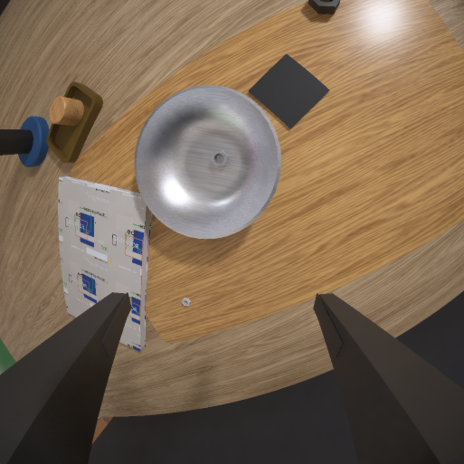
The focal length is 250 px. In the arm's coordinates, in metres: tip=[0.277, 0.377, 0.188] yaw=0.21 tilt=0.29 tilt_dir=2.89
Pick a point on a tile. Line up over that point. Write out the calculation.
Tile: at (288, 90)
Spot straight below the gripper: (262, 224)
Gap right in the picture ≈ 0.026 m
Gap up in the picture ≈ 0.144 m
Picture right, in the arm's axes = (cos(yaw), sin(yaw)) = (cos(0.21), sin(0.21)) = (0.978, 0.208)
Picture up, in the arm's axes = (-sin(yaw), cos(yaw)) = (-0.208, 0.978)
Move = gap right * picture right + gap up * picture up = 0.026 * (0.978, 0.208) + 0.144 * (-0.208, 0.978) = (-0.005, 0.146) m
New position = tip + move = (0.277, 0.377) + (-0.005, 0.146) = (0.272, 0.523) m
Distance to move = sqrt((-0.005)^2 + 0.146^2) = 0.146 m
Lined up before moving (within 0.02 m)? 0.146 >= 0.02, so no
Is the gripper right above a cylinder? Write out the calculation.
Cylinder: at (66, 111)
Spot straight below the gripper: (262, 224)
Gap right in the picture ≈ -0.252 m
Gap up in the picture ≈ 0.146 m
Picture right, in the arm's axes = (cos(yaw), sin(yaw)) = (cos(0.21), sin(0.21)) = (0.978, 0.208)
Picture up, in the arm's axes = (-sin(yaw), cos(yaw)) = (-0.208, 0.978)
Move = gap right * picture right + gap up * picture up = -0.252 * (0.978, 0.208) + 0.146 * (-0.208, 0.978) = (-0.277, 0.090) m
New position = tip + move = (0.277, 0.377) + (-0.277, 0.090) = (0.000, 0.467) m
Distance to move = sqrt((-0.277)^2 + 0.090^2) = 0.291 m
Lined up (within 0.02 m)? 0.291 >= 0.02, so no
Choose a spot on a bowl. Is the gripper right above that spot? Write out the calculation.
Bowl: at (190, 169)
Spot straight below the gripper: (262, 224)
Gap right in the picture ≈ -0.081 m
Gap up in the picture ≈ 0.058 m
Picture right, in the arm's axes = (cos(yaw), sin(yaw)) = (cos(0.21), sin(0.21)) = (0.978, 0.208)
Picture up, in the arm's axes = (-sin(yaw), cos(yaw)) = (-0.208, 0.978)
Move = gap right * picture right + gap up * picture up = -0.081 * (0.978, 0.208) + 0.058 * (-0.208, 0.978) = (-0.091, 0.040) m
New position = tip + move = (0.277, 0.377) + (-0.091, 0.040) = (0.186, 0.417) m
Distance to move = sqrt((-0.091)^2 + 0.040^2) = 0.099 m
Lined up (within 0.02 m)? 0.099 >= 0.02, so no
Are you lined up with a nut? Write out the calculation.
Nut: at (215, 156)
Spot straight below the gripper: (262, 224)
Gap right in the picture ≈ -0.050 m
Gap up in the picture ≈ 0.073 m
Picture right, in the arm's axes = (cos(yaw), sin(yaw)) = (cos(0.21), sin(0.21)) = (0.978, 0.208)
Picture up, in the arm's axes = (-sin(yaw), cos(yaw)) = (-0.208, 0.978)
Move = gap right * picture right + gap up * picture up = -0.050 * (0.978, 0.208) + 0.073 * (-0.208, 0.978) = (-0.064, 0.061) m
New position = tip + move = (0.277, 0.377) + (-0.064, 0.061) = (0.213, 0.438) m
Distance to move = sqrt((-0.064)^2 + 0.061^2) = 0.088 m
Lined up (within 0.02 m)? 0.088 >= 0.02, so no
